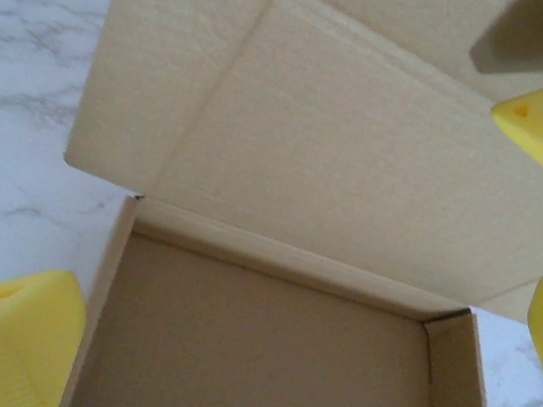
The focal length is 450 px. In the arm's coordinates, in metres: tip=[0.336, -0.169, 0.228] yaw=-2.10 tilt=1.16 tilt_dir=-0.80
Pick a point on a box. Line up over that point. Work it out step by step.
Box: at (332, 197)
Going straight down, the gripper lands at: (109, 381)
Gap right in the image ≈ 0.076 m
Gap up in the image ≈ 0.090 m
Image right, in the arm's axes = (cos(yaw), sin(yaw)) = (cos(-2.10), sin(-2.10)) = (-0.505, -0.863)
Image up, in the arm's axes = (-sin(yaw), cos(yaw)) = (0.863, -0.505)
Move = gap right × image right + gap up × image up = 0.076 × (-0.505, -0.863) + 0.090 × (0.863, -0.505) = (0.039, -0.111) m
New position = tip + move = (0.336, -0.169) + (0.039, -0.111) = (0.375, -0.280) m
Length of the move = √(0.039² + (-0.111)²) = 0.118 m
Lined up already (within 0.02 m)? 0.118 ≥ 0.02, so no
